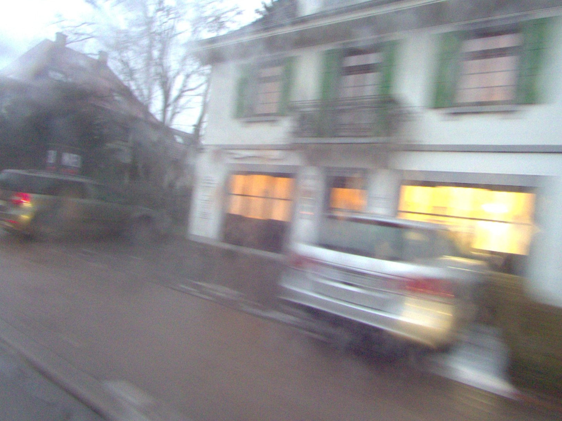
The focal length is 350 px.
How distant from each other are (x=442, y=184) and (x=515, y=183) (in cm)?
140

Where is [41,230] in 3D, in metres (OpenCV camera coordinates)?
(-5.59, 0.46, 8.53)

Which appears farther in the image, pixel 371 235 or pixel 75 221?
pixel 75 221

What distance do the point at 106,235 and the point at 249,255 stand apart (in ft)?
14.4

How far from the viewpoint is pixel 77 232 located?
929cm

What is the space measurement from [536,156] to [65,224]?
35.4ft

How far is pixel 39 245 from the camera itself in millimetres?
8253

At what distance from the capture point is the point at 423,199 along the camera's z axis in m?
12.0

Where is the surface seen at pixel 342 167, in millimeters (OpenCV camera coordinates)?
(1639, -1086, 9082)

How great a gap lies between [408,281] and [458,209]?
9380 millimetres

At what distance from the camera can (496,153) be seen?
7050 millimetres

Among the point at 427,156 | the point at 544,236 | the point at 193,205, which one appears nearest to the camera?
the point at 544,236

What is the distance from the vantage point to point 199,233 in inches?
472

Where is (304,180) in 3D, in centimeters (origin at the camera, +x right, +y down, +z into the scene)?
(68, -82, 970)

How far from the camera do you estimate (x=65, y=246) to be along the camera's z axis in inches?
329

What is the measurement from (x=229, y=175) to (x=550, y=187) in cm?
858

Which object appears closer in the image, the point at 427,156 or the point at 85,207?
the point at 427,156

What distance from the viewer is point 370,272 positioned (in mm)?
3378

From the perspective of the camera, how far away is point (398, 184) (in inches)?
322

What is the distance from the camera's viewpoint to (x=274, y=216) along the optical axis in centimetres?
1043

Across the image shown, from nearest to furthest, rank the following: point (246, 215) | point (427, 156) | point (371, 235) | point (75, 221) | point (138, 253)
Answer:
point (371, 235), point (427, 156), point (138, 253), point (75, 221), point (246, 215)

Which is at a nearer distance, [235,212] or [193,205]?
[235,212]

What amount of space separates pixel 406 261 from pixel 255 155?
811 centimetres
